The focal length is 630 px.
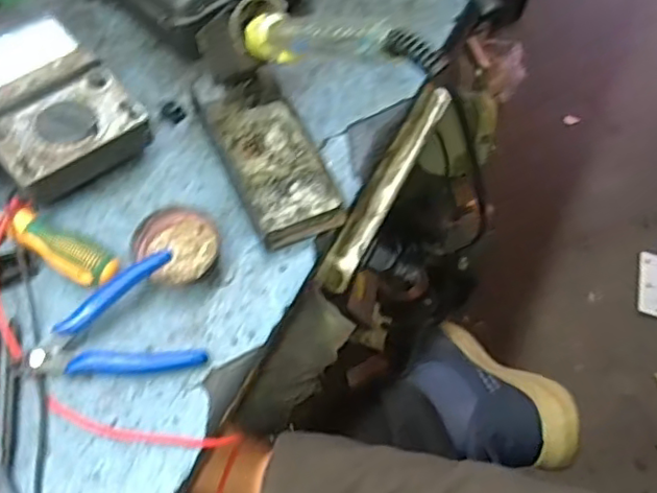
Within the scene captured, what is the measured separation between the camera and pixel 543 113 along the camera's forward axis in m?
1.750

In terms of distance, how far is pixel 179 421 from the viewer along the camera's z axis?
38.9 cm

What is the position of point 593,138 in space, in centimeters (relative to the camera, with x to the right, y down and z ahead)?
(66.2, -27.4, 171.6)

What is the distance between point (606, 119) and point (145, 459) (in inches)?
65.22

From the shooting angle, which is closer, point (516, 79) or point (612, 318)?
point (612, 318)

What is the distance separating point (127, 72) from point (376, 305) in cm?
84.2

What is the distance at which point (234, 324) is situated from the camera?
432 mm

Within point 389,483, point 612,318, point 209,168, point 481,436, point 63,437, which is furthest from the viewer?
point 612,318

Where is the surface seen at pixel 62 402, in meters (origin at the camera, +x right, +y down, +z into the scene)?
(-0.173, 0.101, 0.388)

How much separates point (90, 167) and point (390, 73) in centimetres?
28.0

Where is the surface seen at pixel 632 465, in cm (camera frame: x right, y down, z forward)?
(55.0, 40.5, 124.8)

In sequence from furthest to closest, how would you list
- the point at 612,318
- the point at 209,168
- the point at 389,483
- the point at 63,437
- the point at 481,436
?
the point at 612,318
the point at 481,436
the point at 209,168
the point at 389,483
the point at 63,437

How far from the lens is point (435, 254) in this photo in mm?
1412

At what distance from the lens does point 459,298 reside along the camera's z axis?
141.4cm

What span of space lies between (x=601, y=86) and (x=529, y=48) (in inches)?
9.26

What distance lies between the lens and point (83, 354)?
39.9cm

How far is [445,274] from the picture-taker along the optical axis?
141.1 centimetres

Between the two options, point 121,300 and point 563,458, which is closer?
point 121,300

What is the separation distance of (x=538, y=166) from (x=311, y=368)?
0.865m

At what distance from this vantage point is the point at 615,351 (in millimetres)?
1388

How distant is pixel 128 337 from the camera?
1.362 feet

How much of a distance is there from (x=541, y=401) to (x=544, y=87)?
1352mm

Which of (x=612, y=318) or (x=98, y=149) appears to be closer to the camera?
(x=98, y=149)
